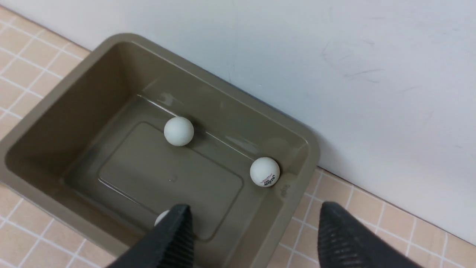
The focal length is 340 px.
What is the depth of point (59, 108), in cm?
38.6
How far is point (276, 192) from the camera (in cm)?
42.9
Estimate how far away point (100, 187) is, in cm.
44.1
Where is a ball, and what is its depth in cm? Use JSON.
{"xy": [179, 127], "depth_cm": 44.9}
